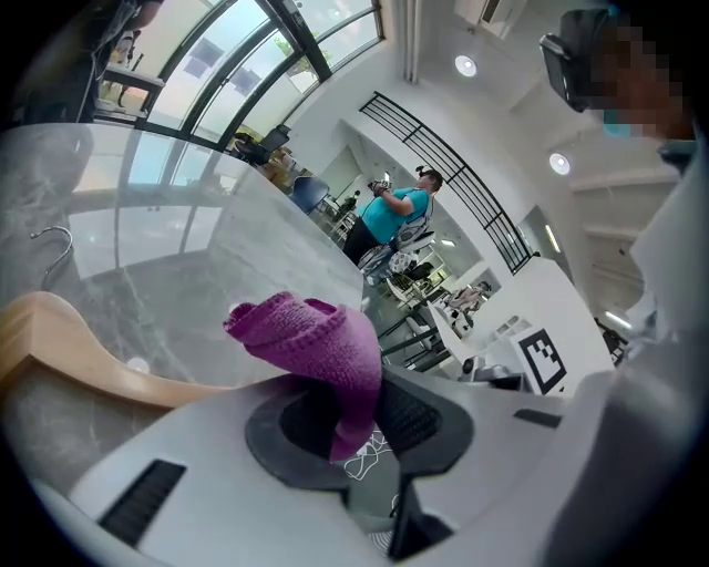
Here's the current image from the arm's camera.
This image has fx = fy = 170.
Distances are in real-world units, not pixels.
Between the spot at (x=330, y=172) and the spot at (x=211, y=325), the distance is 624 cm.
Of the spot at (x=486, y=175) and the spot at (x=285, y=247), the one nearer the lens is the spot at (x=285, y=247).
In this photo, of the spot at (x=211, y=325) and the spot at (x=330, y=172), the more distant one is the spot at (x=330, y=172).
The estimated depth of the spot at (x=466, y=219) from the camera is 370 cm.
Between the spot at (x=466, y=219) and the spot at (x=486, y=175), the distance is 142 cm.
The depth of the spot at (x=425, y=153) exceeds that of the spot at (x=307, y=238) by 301 cm.
